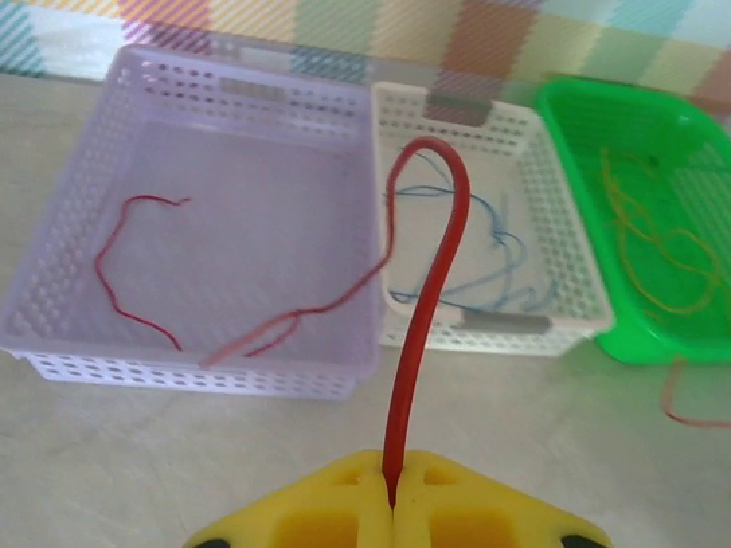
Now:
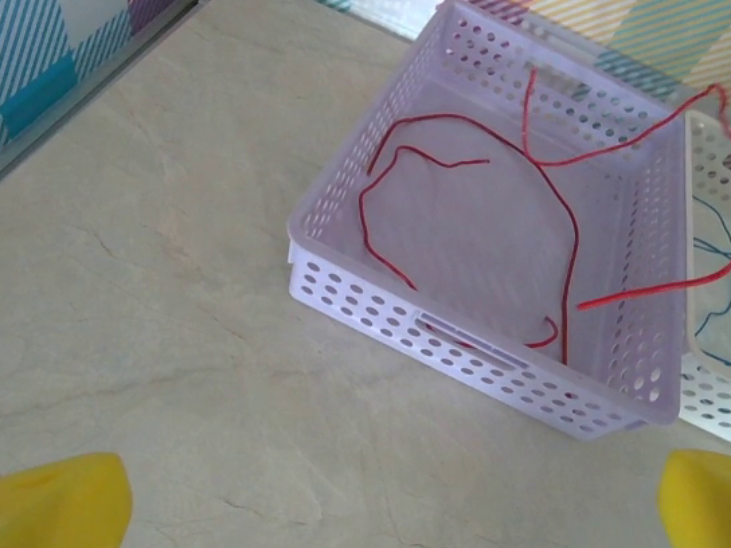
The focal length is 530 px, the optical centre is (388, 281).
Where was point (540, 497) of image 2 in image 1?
[316, 460]
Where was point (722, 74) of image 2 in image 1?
[396, 41]
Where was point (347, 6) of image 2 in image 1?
[41, 69]
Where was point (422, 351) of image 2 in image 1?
[176, 383]
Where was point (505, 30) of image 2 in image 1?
[188, 60]
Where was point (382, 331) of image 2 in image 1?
[135, 380]
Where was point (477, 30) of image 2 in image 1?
[163, 67]
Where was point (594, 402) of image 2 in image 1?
[320, 374]
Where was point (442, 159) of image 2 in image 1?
[172, 197]
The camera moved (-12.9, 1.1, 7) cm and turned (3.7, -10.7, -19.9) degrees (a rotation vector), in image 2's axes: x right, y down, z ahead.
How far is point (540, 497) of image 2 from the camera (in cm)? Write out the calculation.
Same point in image 1: (316, 460)
Lens distortion: small
With the camera's turn undone = (316, 460) rotated by (-3.7, 10.7, 19.9) degrees = (350, 476)
Shift in x = 350 - 540 = -190 px
Pixels from centre = 350 - 388 = -38 px
Depth = (focal length * move right - pixels from centre * move ahead) / shift = (530 * (-12.9) - (-38) * 7) / (-190) = (-6837 - (-266)) / (-190) = -6571 / (-190) = 34.6 cm
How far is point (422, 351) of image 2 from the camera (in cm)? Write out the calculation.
Same point in image 1: (176, 383)
Lens distortion: small
With the camera's turn undone = (176, 383) rotated by (-3.7, 10.7, 19.9) degrees = (255, 353)
Shift in x = 255 - 422 = -167 px
Pixels from centre = 255 - 388 = -133 px
Depth = (focal length * move right - pixels from centre * move ahead) / shift = (530 * (-12.9) - (-133) * 7) / (-167) = (-6837 - (-931)) / (-167) = -5906 / (-167) = 35.4 cm
